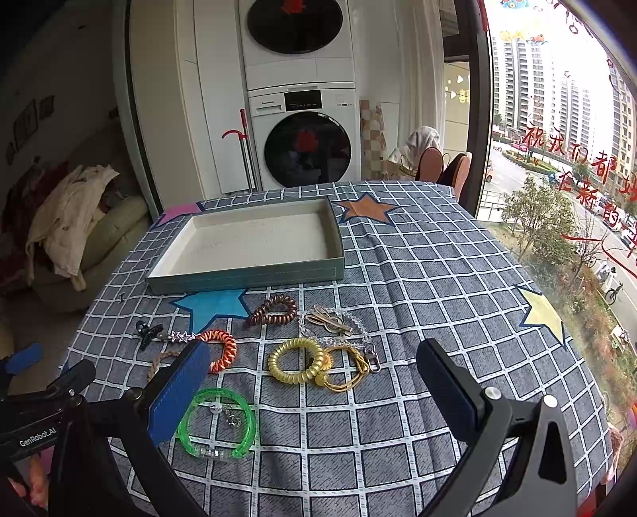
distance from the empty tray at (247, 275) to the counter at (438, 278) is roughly 25.7 cm
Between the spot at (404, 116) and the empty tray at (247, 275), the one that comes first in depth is the empty tray at (247, 275).
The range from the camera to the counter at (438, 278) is 30.6 cm.
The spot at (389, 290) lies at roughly 29.8 cm from the camera.
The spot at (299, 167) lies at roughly 132.9 cm from the camera.
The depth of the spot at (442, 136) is 99.4 cm.
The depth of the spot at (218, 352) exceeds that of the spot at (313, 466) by 9.8 cm.
